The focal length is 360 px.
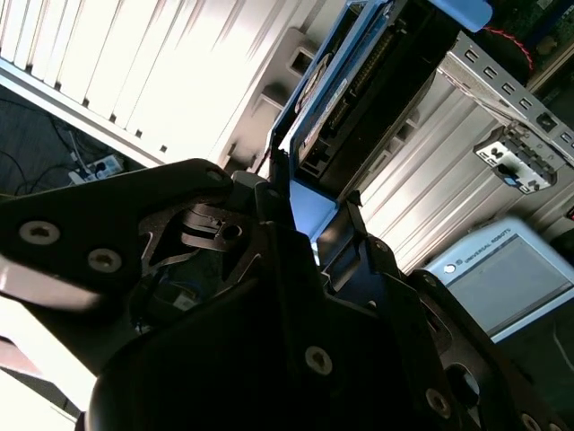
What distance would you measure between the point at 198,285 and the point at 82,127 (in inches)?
51.25

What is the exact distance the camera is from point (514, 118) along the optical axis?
34.8 cm

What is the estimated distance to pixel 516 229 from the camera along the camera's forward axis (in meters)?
0.519

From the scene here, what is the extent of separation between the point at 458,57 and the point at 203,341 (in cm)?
30.2

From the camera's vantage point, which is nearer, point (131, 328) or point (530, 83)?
point (131, 328)

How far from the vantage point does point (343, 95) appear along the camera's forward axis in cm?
13.2

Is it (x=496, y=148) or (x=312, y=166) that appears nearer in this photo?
(x=312, y=166)

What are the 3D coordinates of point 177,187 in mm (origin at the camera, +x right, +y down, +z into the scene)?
(-29, -7, 95)

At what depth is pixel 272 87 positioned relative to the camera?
45.9 centimetres

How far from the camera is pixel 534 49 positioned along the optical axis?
0.410 metres

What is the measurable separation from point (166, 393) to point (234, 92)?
1.509 ft

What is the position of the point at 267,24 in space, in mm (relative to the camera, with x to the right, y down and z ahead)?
(-22, -229, 428)

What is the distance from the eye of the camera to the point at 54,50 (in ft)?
1.488

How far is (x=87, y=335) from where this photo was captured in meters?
0.064

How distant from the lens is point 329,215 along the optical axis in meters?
0.141

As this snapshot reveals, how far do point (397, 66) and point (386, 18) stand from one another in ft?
0.057

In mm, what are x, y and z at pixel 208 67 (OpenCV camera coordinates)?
(-100, -189, 457)

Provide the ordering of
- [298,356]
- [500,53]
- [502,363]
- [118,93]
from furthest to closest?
[118,93] → [500,53] → [502,363] → [298,356]

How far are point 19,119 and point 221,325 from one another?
1679mm

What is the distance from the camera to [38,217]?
0.223 ft

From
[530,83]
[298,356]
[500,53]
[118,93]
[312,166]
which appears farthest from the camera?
[118,93]

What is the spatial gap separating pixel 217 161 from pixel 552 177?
0.412m

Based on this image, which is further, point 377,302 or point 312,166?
point 312,166
